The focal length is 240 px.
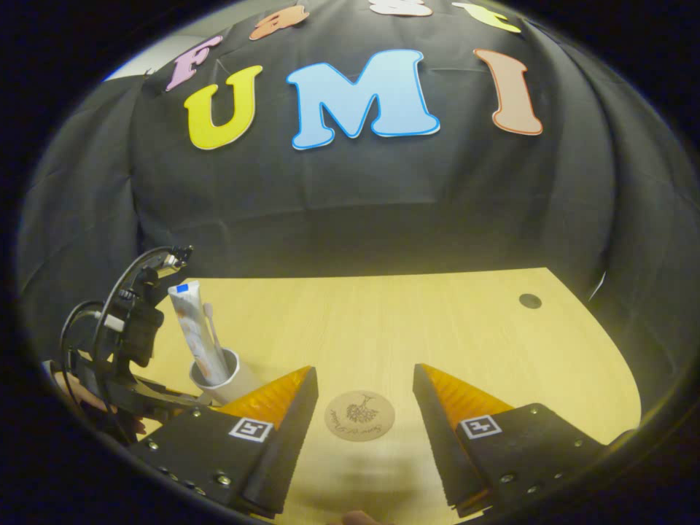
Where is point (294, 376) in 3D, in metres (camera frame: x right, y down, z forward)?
(-0.036, 0.080, 0.127)

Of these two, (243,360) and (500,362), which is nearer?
(500,362)

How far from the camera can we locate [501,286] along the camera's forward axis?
0.473m

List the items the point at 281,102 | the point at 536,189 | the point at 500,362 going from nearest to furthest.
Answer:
the point at 500,362
the point at 536,189
the point at 281,102

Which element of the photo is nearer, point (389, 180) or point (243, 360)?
point (243, 360)

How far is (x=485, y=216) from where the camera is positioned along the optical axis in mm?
486

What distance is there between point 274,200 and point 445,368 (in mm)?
602

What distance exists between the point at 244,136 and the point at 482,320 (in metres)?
0.791

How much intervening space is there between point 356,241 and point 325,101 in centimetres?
43.6

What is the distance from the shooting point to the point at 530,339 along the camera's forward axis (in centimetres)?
30.9

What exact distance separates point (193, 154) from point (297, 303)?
0.649 meters

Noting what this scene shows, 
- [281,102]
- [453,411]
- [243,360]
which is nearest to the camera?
[453,411]

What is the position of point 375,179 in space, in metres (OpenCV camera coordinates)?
(0.057, -0.223, 0.522)

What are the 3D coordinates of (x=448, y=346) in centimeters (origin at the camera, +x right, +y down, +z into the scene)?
(16.4, 16.1, 34.7)

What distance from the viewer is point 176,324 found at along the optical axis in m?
0.445

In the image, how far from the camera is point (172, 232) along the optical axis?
685mm

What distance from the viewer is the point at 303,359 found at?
14.28 inches

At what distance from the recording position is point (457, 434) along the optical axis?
0.198ft

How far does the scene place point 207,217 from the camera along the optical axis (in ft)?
2.143

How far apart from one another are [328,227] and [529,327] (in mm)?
544

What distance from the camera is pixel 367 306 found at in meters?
0.483

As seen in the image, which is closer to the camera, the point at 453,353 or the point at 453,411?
the point at 453,411

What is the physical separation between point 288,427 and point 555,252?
0.722 metres
